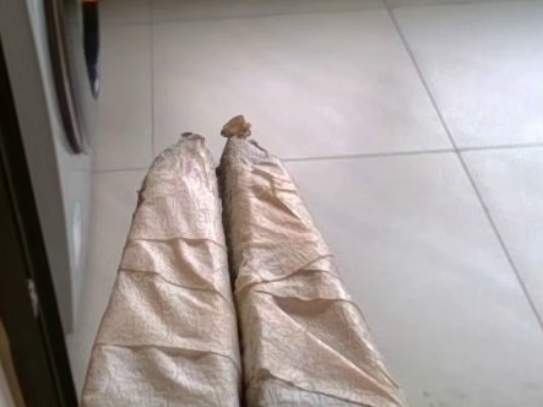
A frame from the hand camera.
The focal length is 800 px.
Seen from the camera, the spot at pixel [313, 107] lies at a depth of 1.85 m.
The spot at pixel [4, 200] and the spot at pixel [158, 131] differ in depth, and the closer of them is the spot at pixel [4, 200].
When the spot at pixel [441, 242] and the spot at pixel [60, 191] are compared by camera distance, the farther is the spot at pixel [441, 242].
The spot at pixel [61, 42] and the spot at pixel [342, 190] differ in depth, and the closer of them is the spot at pixel [61, 42].
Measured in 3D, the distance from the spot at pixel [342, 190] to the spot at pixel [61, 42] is 0.73 m.
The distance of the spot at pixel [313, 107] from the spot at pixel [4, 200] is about 1.26 m.
